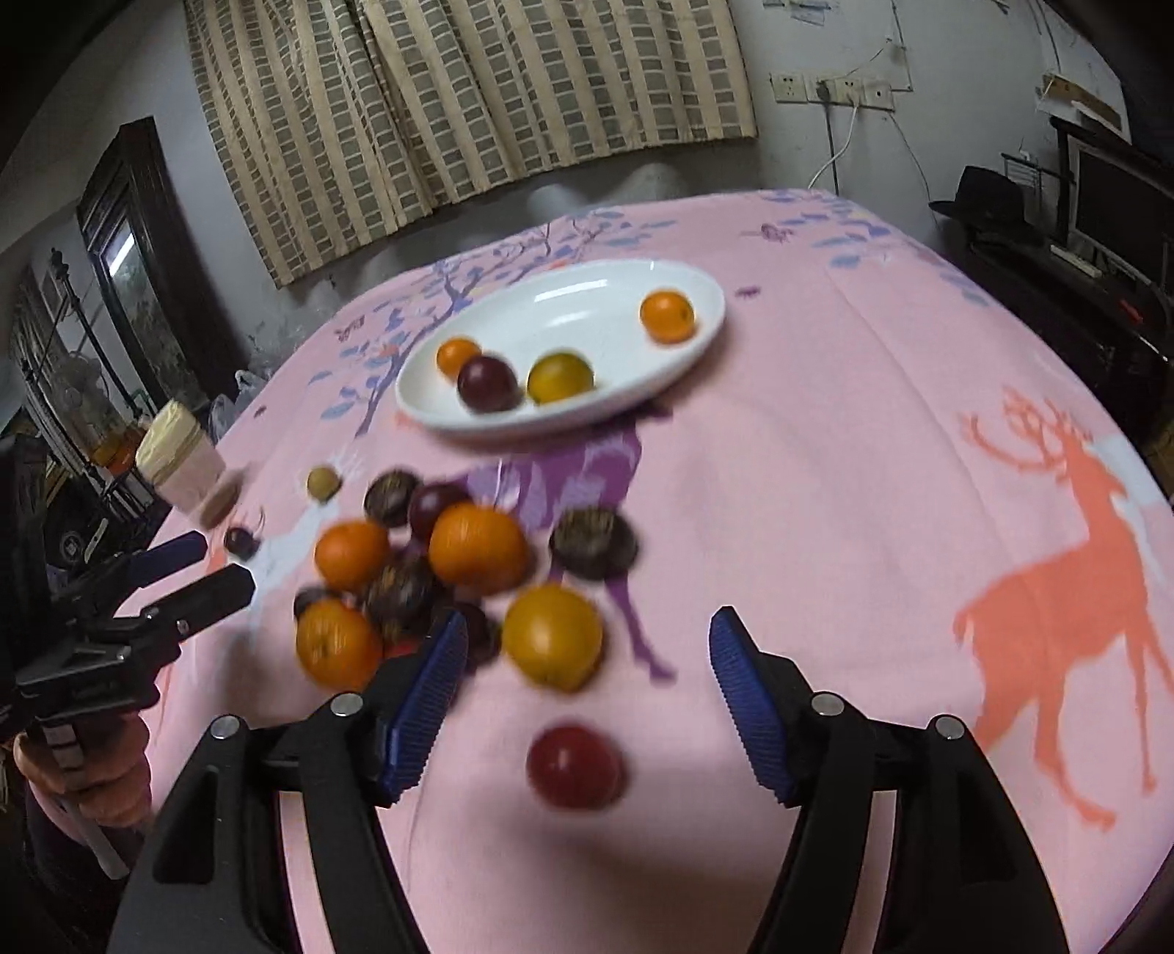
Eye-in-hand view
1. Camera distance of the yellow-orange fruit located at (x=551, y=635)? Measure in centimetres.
14.8
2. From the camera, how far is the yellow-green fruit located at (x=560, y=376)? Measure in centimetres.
25.4
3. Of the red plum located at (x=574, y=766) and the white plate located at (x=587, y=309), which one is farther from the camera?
white plate
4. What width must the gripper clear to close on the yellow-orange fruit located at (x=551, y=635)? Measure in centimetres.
3.8
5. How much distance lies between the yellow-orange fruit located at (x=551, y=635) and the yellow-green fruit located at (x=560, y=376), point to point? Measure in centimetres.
15.7
